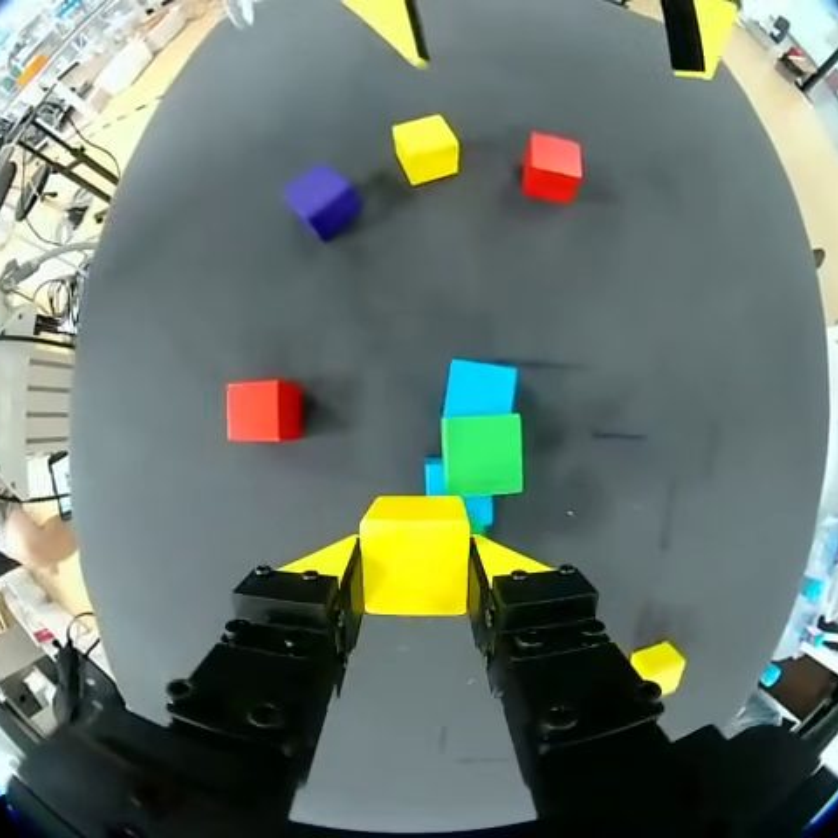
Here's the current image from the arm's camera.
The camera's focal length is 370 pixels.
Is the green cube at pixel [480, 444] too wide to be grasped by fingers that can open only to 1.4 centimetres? yes
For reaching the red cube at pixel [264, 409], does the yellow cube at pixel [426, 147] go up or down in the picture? down
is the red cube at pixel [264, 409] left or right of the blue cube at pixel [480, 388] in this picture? left
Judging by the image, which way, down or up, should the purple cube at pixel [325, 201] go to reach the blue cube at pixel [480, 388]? down
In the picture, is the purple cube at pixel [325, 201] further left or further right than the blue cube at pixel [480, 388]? left
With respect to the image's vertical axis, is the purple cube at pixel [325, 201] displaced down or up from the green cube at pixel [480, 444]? up
